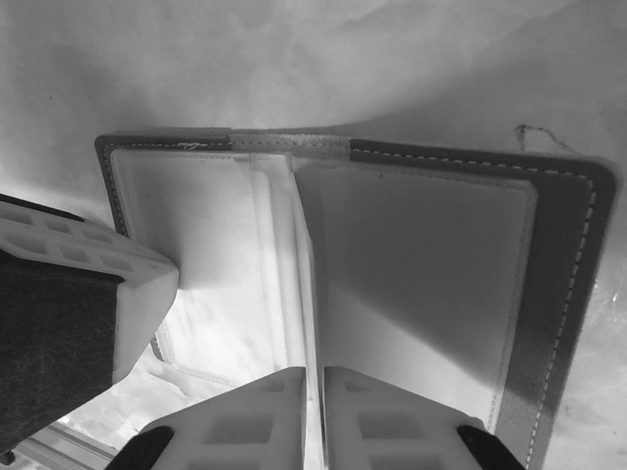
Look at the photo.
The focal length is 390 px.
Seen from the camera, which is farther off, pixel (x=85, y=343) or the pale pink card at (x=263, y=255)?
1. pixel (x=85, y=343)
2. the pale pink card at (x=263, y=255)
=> 2
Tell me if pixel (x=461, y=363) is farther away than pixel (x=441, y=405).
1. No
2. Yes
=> 2
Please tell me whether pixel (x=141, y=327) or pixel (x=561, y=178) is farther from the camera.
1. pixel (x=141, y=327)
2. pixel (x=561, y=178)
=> 1
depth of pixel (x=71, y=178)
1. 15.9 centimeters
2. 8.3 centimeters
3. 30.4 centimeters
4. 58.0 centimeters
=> 1
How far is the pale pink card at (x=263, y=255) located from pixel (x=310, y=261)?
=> 1.7 centimeters.
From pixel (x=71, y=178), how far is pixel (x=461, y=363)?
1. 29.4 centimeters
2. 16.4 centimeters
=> 2
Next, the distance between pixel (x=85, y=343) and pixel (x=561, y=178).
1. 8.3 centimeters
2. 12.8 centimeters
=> 2
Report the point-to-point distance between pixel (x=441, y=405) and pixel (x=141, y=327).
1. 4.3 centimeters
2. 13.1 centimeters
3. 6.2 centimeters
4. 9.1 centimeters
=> 4
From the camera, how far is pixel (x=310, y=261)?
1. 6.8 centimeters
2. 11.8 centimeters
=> 2
